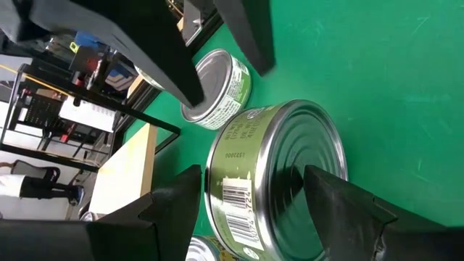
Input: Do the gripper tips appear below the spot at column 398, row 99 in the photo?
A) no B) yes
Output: B)
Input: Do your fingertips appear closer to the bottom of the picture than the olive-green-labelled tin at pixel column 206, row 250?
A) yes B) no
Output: B)
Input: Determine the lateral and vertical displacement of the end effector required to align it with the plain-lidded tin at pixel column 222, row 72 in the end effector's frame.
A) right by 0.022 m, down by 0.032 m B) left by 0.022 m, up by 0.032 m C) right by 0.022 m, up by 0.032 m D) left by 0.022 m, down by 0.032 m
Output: B)
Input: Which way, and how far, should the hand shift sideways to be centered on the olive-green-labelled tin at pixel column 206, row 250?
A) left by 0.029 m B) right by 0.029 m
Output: A)
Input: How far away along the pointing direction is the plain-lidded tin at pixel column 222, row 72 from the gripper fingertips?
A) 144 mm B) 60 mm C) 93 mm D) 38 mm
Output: A)
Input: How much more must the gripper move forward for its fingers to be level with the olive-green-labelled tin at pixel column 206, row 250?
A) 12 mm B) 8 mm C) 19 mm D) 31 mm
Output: D)
